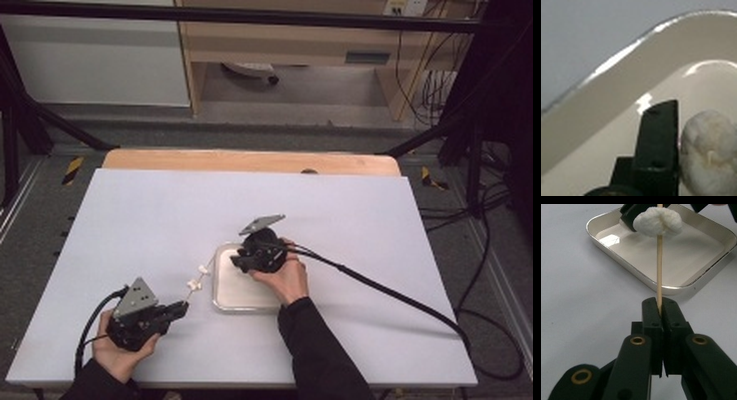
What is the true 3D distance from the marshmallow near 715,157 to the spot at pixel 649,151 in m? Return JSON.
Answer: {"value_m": 0.019}
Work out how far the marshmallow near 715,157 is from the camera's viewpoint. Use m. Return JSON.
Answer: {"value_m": 0.090}
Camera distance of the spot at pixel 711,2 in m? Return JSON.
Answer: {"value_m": 0.156}
